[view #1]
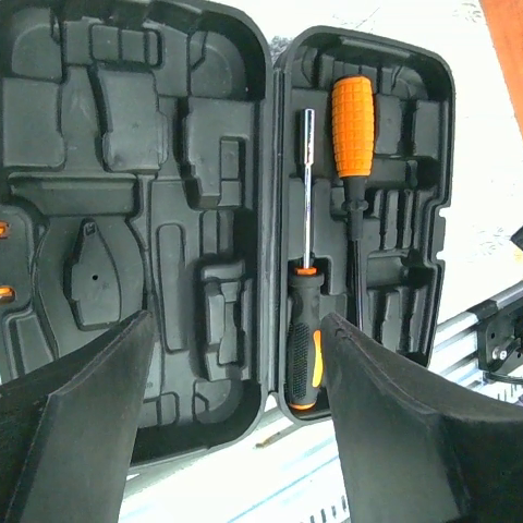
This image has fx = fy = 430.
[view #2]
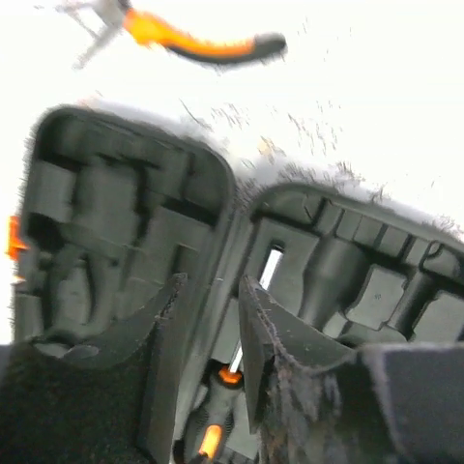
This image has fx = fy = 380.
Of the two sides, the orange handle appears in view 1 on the right.
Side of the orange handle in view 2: left.
